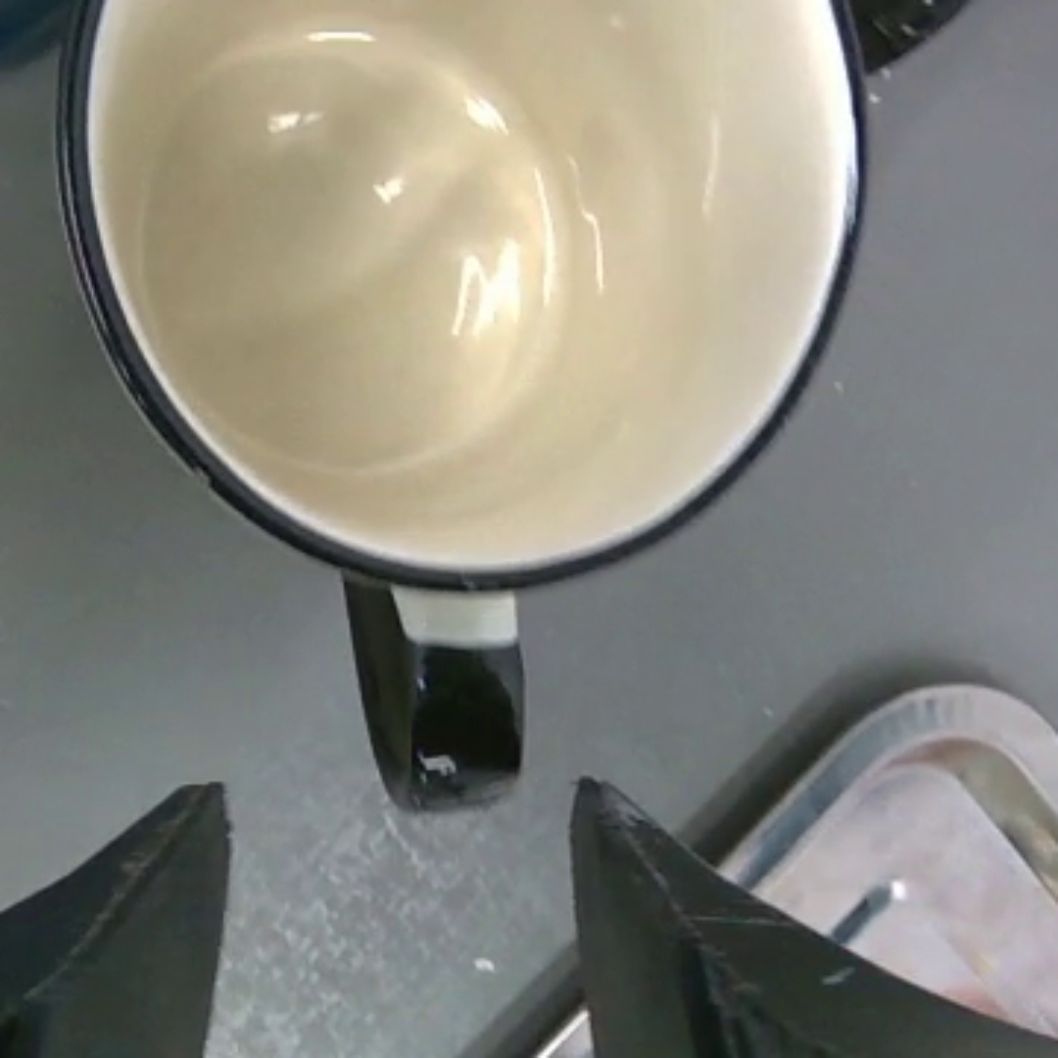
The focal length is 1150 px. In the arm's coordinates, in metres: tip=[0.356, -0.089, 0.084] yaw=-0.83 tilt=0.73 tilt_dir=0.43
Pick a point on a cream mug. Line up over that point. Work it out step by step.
Cream mug: at (462, 224)
Going straight down, the gripper lands at: (384, 801)
Gap right in the image ~ 0.027 m
Gap up in the image ~ 0.085 m
Image right, in the arm's axes = (cos(yaw), sin(yaw)) = (cos(-0.83), sin(-0.83)) = (0.675, -0.738)
Image up, in the arm's axes = (-sin(yaw), cos(yaw)) = (0.738, 0.675)
Move = gap right * image right + gap up * image up = 0.027 * (0.675, -0.738) + 0.085 * (0.738, 0.675) = (0.081, 0.037) m
Goal = tip + move = (0.356, -0.089) + (0.081, 0.037) = (0.437, -0.052) m
Distance to move = sqrt(0.081**2 + 0.037**2) = 0.089 m
Lined up before the move (within 0.02 m)? 0.089 >= 0.02, so no
